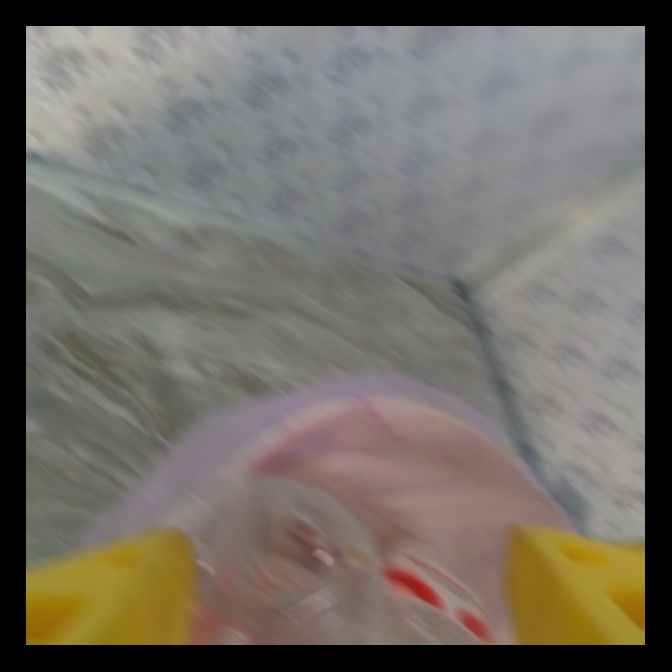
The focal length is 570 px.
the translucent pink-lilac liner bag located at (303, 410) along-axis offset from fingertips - 5 in
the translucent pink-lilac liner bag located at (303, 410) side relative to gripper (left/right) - left
